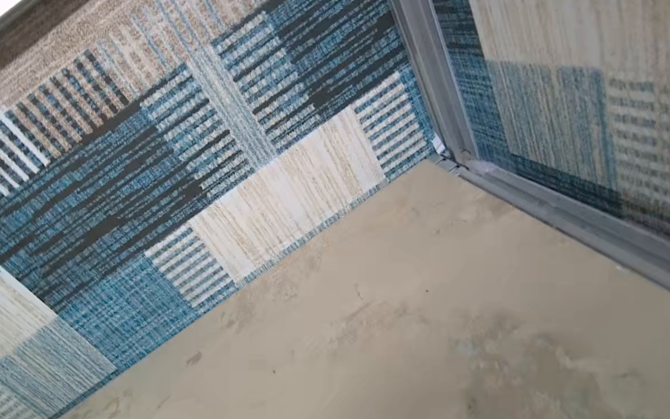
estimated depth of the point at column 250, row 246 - 51.8 cm
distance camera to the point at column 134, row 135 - 42.8 cm
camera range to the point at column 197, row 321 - 48.7 cm
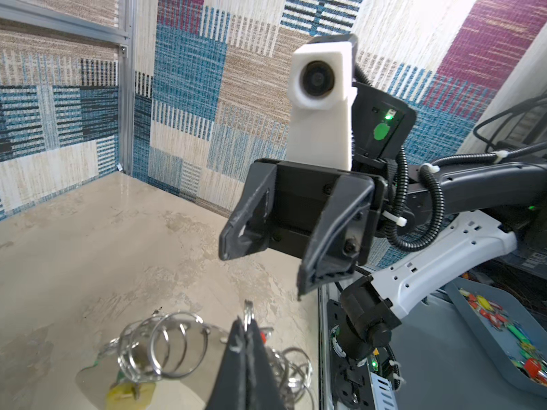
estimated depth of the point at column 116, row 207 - 57.9 cm
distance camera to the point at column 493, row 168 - 31.6 cm
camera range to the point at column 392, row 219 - 24.8 cm
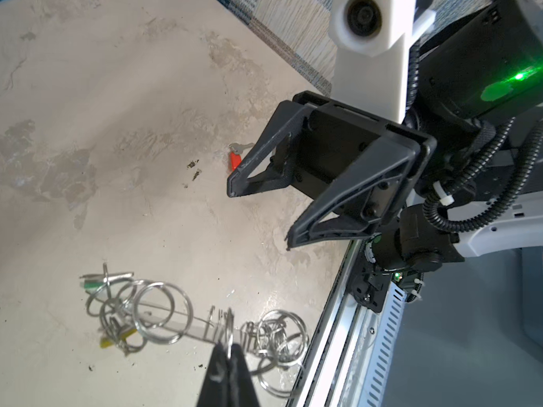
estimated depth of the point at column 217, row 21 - 57.3 cm
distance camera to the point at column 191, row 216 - 39.8 cm
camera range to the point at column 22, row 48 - 35.4 cm
